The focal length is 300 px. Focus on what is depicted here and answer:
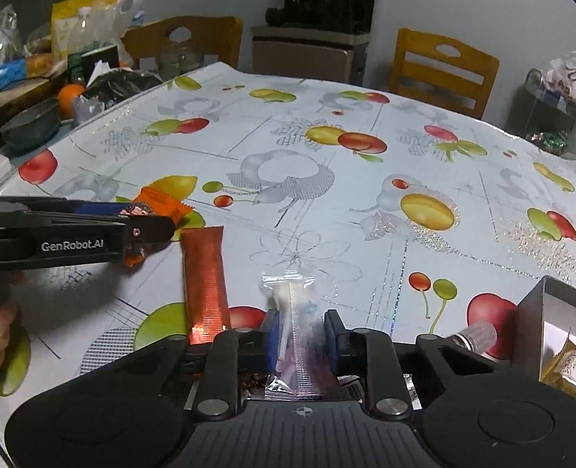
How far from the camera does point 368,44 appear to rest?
1.14 meters

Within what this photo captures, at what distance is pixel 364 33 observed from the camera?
1.03 m

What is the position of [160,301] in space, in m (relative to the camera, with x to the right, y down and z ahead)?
(-0.083, 0.043, 0.181)

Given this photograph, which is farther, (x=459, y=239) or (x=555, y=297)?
(x=459, y=239)

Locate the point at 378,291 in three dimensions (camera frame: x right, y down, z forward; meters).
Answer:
(0.060, 0.038, 0.193)

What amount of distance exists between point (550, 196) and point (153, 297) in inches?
18.98

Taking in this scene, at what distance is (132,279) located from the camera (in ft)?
0.63

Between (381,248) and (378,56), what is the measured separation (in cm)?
129.0

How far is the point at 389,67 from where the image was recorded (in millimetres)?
1175

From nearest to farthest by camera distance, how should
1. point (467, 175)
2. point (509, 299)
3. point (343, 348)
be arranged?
point (343, 348)
point (509, 299)
point (467, 175)

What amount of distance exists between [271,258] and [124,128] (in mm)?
328

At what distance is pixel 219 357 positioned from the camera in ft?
0.25

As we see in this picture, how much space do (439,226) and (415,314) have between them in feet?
0.34

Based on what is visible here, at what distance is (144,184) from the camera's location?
27.9 centimetres

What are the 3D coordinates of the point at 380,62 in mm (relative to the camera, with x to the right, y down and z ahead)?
(407, -784, 1177)

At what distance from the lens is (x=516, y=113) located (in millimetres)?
999

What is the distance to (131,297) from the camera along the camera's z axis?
0.18 m

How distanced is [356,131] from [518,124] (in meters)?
1.18

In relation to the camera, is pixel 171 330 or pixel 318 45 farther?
pixel 318 45

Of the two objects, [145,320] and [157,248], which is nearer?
[145,320]

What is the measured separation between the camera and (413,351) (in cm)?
8.3

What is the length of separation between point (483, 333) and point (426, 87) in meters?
1.27

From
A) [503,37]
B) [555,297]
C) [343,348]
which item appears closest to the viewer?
[343,348]
